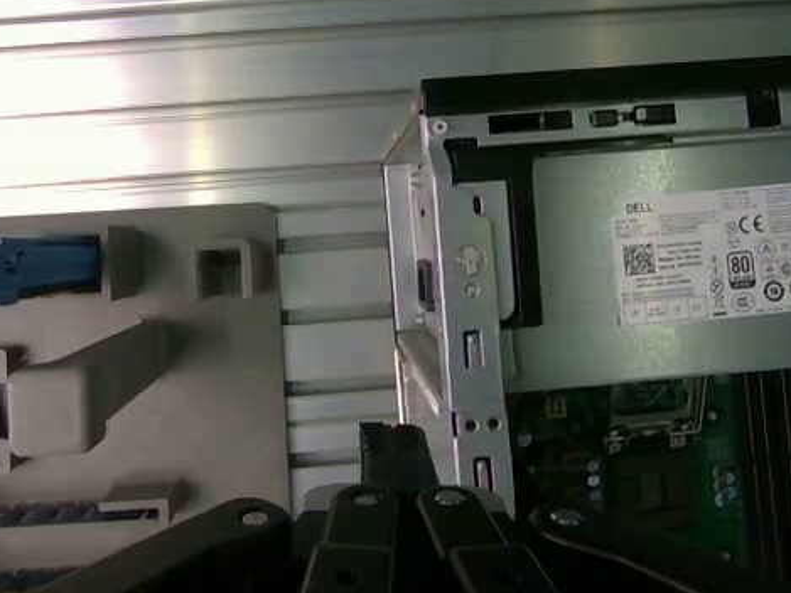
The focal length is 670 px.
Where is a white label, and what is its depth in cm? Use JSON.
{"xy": [739, 250], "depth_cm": 21.9}
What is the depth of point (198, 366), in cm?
36.4
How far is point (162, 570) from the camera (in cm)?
8.8
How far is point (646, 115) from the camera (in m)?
0.21
